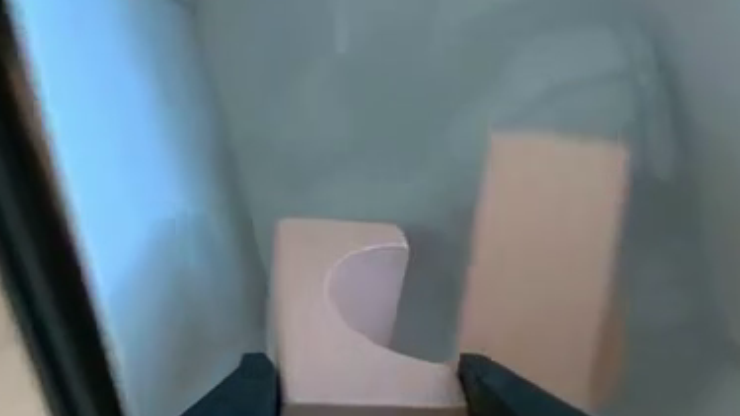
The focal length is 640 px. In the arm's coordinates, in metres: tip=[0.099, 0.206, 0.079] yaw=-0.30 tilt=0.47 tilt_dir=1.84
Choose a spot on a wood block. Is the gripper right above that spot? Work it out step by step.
Wood block: at (373, 403)
Going straight down, the gripper lands at: (367, 392)
Error right in the picture: about 0.002 m
Error up in the picture: about 0.000 m
Picture right, in the arm's axes = (cos(yaw), sin(yaw)) = (cos(-0.30), sin(-0.30)) = (0.955, -0.296)
Picture up, in the arm's axes = (-sin(yaw), cos(yaw)) = (0.296, 0.955)
Move = error right * picture right + error up * picture up = 0.002 * (0.955, -0.296) + 0.000 * (0.296, 0.955) = (0.002, -0.001) m
Goal = tip + move = (0.099, 0.206) + (0.002, -0.001) = (0.101, 0.205) m
Length of the move = sqrt(0.002^2 + (-0.001)^2) = 0.002 m
Lined up (within 0.02 m)? 0.002 < 0.02, so yes
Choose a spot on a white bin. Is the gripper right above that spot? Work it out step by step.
White bin: at (287, 60)
Going straight down, the gripper lands at: (367, 392)
Error right in the picture: about -0.039 m
Error up in the picture: about 0.093 m
Picture right, in the arm's axes = (cos(yaw), sin(yaw)) = (cos(-0.30), sin(-0.30)) = (0.955, -0.296)
Picture up, in the arm's axes = (-sin(yaw), cos(yaw)) = (0.296, 0.955)
Move = error right * picture right + error up * picture up = -0.039 * (0.955, -0.296) + 0.093 * (0.296, 0.955) = (-0.010, 0.100) m
Goal = tip + move = (0.099, 0.206) + (-0.010, 0.100) = (0.089, 0.306) m
Length of the move = sqrt((-0.010)^2 + 0.100^2) = 0.100 m
Lined up (within 0.02 m)? 0.100 >= 0.02, so no
